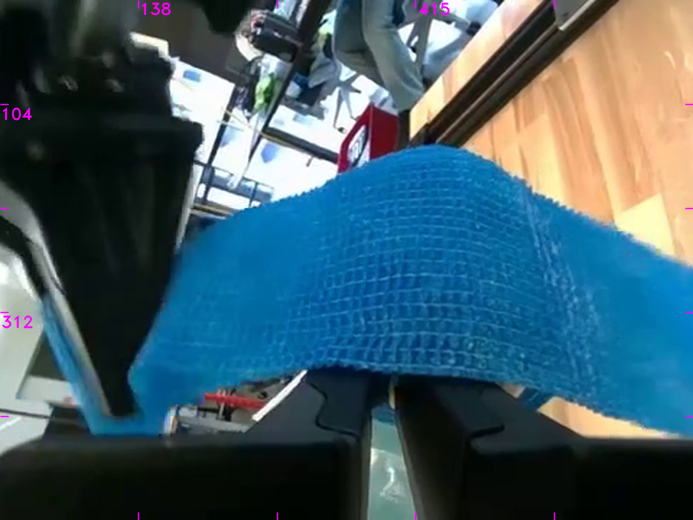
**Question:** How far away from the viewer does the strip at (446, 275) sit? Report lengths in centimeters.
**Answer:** 8.8

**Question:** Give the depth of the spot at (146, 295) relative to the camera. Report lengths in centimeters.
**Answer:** 12.7

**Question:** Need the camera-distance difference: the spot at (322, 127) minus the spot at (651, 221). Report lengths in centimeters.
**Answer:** 309.8

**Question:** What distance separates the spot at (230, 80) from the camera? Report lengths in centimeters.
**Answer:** 347.5

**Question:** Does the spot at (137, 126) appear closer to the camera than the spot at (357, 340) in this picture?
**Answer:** No

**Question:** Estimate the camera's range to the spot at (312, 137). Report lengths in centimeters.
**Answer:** 343.5

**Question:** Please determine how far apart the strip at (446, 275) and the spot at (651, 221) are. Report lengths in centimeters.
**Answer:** 36.5

